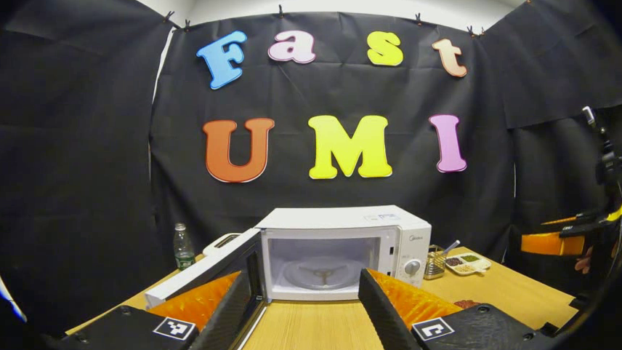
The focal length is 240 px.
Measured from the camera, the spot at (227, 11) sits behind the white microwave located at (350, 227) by 0.45 m.
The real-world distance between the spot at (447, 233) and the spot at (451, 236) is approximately 0.03 m.
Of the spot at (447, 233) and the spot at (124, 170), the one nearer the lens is the spot at (124, 170).
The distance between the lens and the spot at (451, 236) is 0.87 m.
